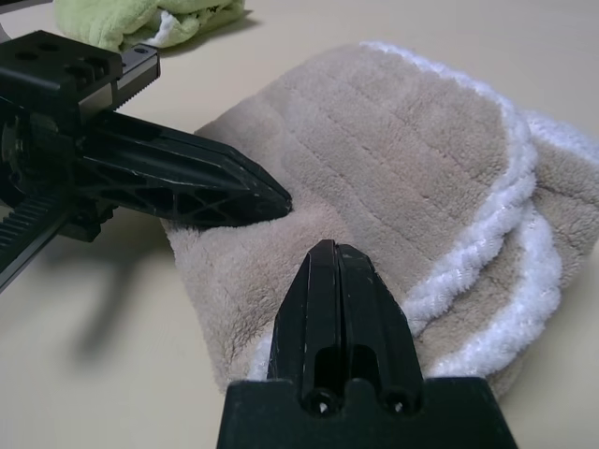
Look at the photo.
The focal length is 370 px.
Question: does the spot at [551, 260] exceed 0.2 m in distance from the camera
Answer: no

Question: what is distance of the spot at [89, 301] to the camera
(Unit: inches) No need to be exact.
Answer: 6 in

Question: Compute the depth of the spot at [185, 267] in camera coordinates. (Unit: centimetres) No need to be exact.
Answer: 14 cm

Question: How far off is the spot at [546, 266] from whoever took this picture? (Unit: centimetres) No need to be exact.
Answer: 11 cm

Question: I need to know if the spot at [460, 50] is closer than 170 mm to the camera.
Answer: no

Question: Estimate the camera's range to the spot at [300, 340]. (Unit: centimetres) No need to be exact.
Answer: 8 cm

